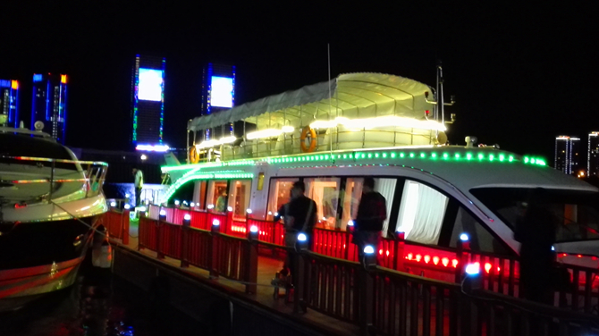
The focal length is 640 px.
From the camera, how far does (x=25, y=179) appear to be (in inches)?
470

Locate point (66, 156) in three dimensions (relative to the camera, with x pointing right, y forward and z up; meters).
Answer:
(-4.99, 13.95, 0.24)

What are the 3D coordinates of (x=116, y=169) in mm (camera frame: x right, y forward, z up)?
(-16362, 58114, -124)

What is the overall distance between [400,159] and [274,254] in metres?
4.53

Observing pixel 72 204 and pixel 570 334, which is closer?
pixel 570 334

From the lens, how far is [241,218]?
16.5m

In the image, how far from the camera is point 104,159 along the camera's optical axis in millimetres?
64305

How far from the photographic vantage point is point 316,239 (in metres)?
11.9

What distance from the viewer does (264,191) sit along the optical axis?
16.4 m

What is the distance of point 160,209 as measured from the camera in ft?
54.0

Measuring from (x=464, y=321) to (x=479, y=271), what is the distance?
1.46ft

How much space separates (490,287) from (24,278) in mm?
7591

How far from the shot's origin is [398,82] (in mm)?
14572

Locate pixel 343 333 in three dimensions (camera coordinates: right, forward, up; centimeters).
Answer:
(48, 702, -182)

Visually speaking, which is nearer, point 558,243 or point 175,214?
point 558,243

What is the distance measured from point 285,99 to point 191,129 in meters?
8.80

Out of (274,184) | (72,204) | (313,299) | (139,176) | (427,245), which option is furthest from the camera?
(139,176)

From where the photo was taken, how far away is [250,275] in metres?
9.48

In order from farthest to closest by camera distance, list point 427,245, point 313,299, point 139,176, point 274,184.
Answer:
point 139,176
point 274,184
point 427,245
point 313,299

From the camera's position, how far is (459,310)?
18.3 feet

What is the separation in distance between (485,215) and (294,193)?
3090 millimetres

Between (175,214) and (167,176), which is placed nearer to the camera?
(175,214)

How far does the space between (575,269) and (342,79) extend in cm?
799
